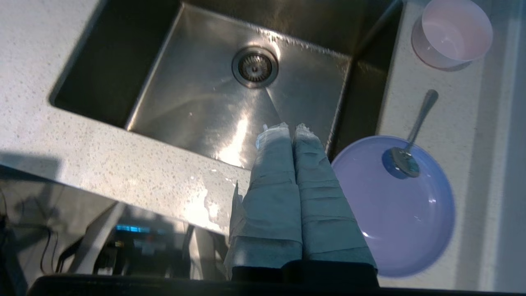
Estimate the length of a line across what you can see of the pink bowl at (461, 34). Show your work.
Real size ≈ 12.5 cm
Opposite edges: (412, 34), (492, 34)
Apparent size = 492 - 412 = 80 px
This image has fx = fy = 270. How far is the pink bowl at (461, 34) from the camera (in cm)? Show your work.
Distance from the camera = focal length * real size / apparent size = 270 * 12.5 / 80 = 42.2 cm
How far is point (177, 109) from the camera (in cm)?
63.7
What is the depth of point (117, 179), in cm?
37.5
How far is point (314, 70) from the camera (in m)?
0.685
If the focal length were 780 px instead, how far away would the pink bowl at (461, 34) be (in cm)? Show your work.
Distance from the camera = focal length * real size / apparent size = 780 * 12.5 / 80 = 121.9 cm
